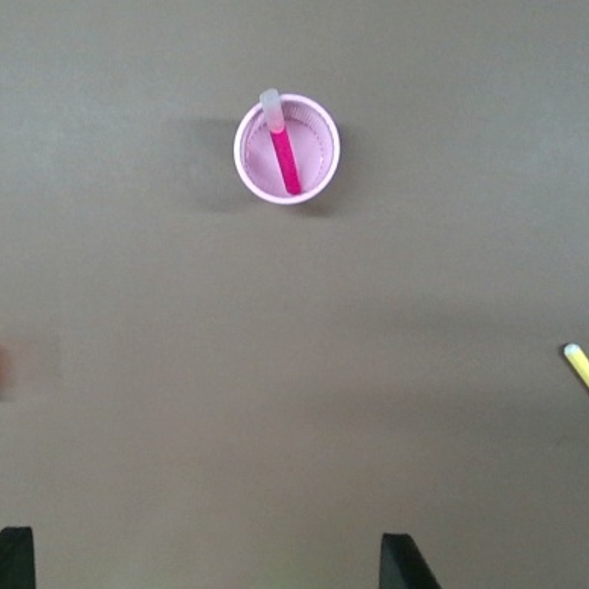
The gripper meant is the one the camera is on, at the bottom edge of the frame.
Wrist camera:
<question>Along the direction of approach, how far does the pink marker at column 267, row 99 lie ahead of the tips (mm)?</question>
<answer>337mm</answer>
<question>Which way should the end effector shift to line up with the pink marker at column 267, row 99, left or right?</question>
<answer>right</answer>
